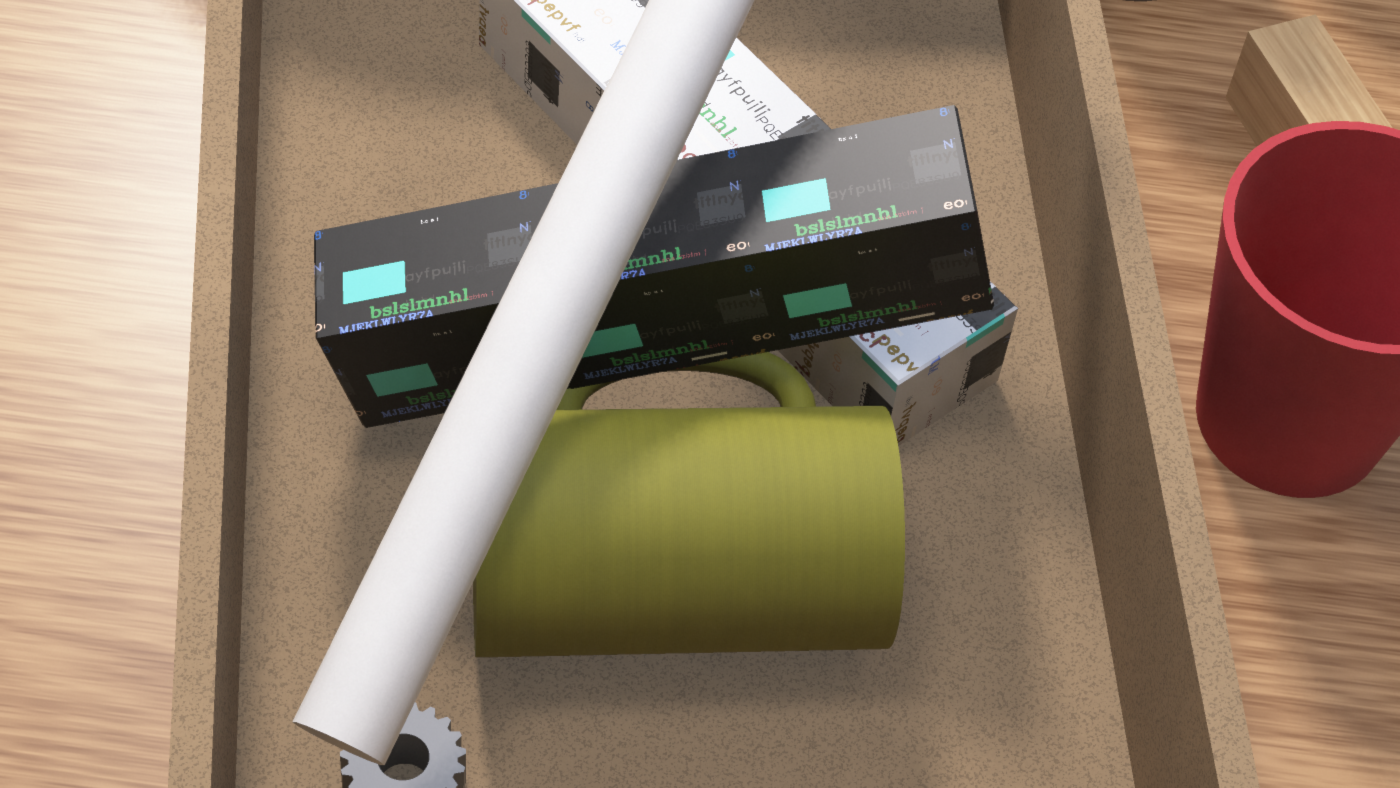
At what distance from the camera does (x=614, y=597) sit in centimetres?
70.7

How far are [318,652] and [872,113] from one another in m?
0.259

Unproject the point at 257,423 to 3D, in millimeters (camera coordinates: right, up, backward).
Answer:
(-127, -8, -787)

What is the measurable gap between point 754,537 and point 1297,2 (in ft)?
1.080

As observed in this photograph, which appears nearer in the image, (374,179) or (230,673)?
(230,673)

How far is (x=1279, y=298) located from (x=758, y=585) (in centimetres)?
20.6

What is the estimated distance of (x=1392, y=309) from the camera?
803mm

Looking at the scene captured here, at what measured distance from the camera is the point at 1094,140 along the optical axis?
77.7 centimetres

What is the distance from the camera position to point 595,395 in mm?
802

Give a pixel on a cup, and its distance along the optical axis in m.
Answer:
(1331, 273), 0.808 m

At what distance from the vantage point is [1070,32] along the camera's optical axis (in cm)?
80.4

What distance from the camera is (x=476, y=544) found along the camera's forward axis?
26.73 inches

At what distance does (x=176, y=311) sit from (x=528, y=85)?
0.134 meters

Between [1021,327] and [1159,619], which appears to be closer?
[1159,619]

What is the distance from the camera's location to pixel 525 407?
2.246ft

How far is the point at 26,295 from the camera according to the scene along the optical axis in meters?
0.811

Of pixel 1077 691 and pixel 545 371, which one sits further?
pixel 1077 691

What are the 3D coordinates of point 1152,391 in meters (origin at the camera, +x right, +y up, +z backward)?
(0.120, 0.001, -0.727)
